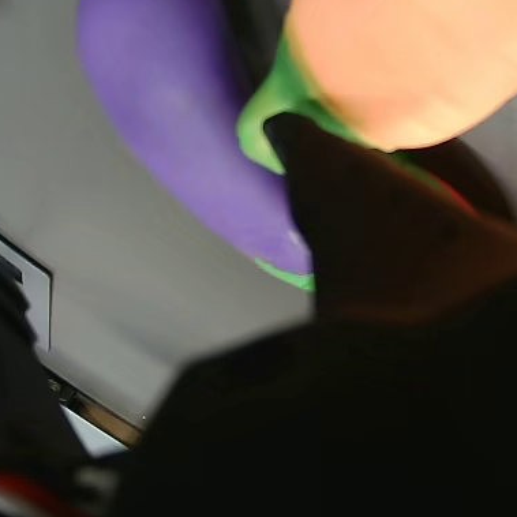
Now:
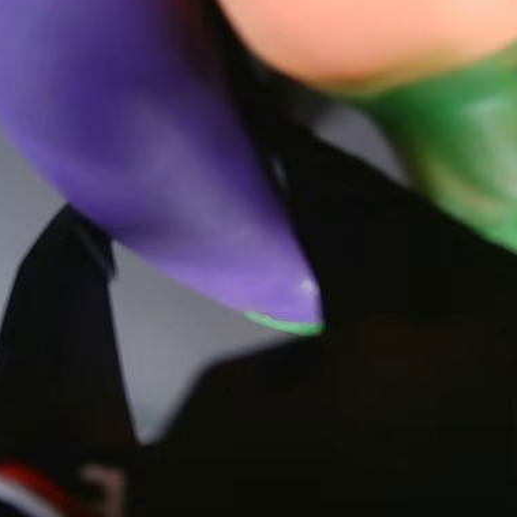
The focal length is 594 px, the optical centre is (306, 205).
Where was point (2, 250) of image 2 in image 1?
[126, 204]
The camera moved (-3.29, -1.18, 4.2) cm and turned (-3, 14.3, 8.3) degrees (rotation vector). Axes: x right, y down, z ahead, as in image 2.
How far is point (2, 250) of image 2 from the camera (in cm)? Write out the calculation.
In image 1: (126, 204)
Lens distortion: too large to triangulate
Depth ≈ 16.8 cm
